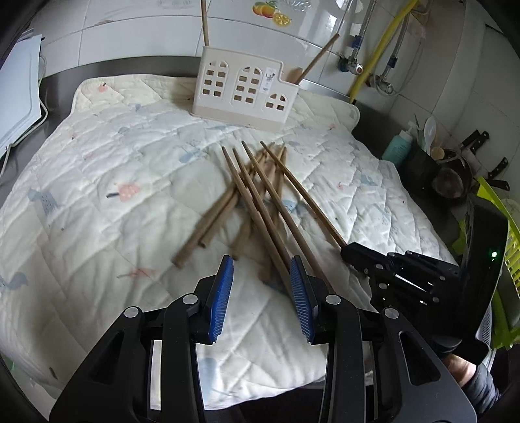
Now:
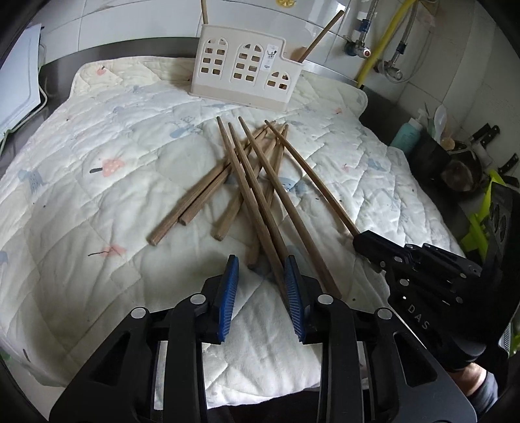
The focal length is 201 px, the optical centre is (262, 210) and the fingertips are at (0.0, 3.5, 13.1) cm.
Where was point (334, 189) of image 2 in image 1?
[330, 208]
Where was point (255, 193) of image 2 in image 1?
[262, 214]
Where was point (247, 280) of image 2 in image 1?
[262, 291]
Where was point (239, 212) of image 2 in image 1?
[251, 234]
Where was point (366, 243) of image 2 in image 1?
[352, 254]
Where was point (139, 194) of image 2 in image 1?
[158, 220]
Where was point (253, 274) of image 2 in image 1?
[266, 287]
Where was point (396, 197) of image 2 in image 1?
[387, 210]
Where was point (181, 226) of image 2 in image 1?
[201, 249]
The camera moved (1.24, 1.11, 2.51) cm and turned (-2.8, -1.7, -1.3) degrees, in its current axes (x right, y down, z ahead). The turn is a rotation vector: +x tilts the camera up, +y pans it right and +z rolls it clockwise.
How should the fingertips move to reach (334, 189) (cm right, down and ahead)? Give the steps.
Same point in image 1: (330, 208)
Lens distortion: small
With the camera's turn undone = (330, 208) rotated by (2.8, 1.7, 1.3) degrees = (337, 200)
Shift in y = 200 - 189 = 11 px
Pixels from centre = 200 - 210 = -10 px
Depth = (focal length × move down - pixels from centre × move ahead) / shift = (201 × 1.11 - (-10) × 2.51) / 11 = (223.11 - (-25.1)) / 11 = 248.21 / 11 = 22.6 cm
Right of the camera ≈ 8.5 cm
Down from the camera ≈ -2.5 cm
Offset = (right, down, depth) - fingertips = (8.5, -2.5, 22.6) - (0.0, 3.5, 13.1) = (8.5, -6.0, 9.5) cm
Between the fingers? no
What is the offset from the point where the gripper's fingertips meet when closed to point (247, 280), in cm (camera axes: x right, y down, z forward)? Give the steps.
Same point in image 1: (262, 291)
Lens distortion: small
With the camera's turn undone = (262, 291) rotated by (2.8, 1.7, 1.3) degrees = (266, 280)
Shift in x = 266 - 247 = 19 px
Pixels from centre = 266 - 262 = 4 px
Depth = (focal length × move right - pixels from centre × move ahead) / shift = (201 × 1.24 - 4 × 2.51) / 19 = (249.24 - 10.04) / 19 = 239.2 / 19 = 12.6 cm
Right of the camera ≈ -1.0 cm
Down from the camera ≈ 4.6 cm
Offset = (right, down, depth) - fingertips = (-1.0, 4.6, 12.6) - (0.0, 3.5, 13.1) = (-1.0, 1.1, -0.5) cm
Between the fingers? yes
